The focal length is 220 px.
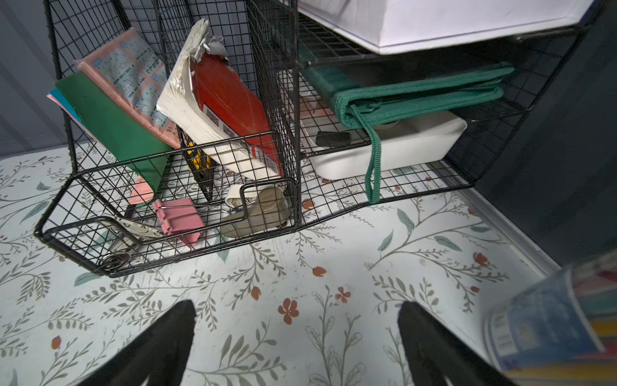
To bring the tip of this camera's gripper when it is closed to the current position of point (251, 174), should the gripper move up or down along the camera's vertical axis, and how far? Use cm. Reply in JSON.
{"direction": "up", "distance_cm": 6.5}

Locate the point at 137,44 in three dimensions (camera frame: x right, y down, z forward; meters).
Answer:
(-0.223, -0.185, 0.297)

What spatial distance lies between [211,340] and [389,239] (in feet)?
0.572

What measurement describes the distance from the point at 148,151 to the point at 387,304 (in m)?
0.290

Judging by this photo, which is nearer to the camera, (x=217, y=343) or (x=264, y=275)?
(x=217, y=343)

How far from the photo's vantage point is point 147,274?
0.201 metres

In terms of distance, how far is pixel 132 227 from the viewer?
0.639 ft

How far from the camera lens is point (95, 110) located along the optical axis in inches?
8.12

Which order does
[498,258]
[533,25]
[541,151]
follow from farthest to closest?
1. [541,151]
2. [498,258]
3. [533,25]

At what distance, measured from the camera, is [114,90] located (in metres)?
0.232

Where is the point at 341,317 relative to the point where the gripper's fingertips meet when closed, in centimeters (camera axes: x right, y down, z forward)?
(3.3, 4.4, 7.5)

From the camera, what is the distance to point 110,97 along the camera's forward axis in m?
0.226

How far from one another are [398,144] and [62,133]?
1.792 feet

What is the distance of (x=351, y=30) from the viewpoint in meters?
0.150

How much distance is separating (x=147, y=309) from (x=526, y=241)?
0.350m

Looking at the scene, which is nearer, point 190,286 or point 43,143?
point 190,286

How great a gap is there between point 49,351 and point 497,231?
0.400m

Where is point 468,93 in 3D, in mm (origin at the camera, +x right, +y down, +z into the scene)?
(156, -82, 199)

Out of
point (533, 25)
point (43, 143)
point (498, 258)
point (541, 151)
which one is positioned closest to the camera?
point (533, 25)

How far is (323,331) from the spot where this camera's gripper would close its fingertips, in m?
0.088

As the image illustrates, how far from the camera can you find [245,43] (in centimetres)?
36.1

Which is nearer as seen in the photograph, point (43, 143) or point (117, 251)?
point (117, 251)

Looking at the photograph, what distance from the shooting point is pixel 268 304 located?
180 millimetres

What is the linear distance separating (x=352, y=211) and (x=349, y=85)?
4.75 inches

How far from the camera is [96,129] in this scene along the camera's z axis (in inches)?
7.91

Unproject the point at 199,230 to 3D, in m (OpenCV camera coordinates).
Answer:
(-0.086, 0.034, 0.187)

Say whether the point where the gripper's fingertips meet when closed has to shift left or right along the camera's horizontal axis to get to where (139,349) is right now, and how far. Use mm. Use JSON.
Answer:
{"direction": "left", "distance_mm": 50}
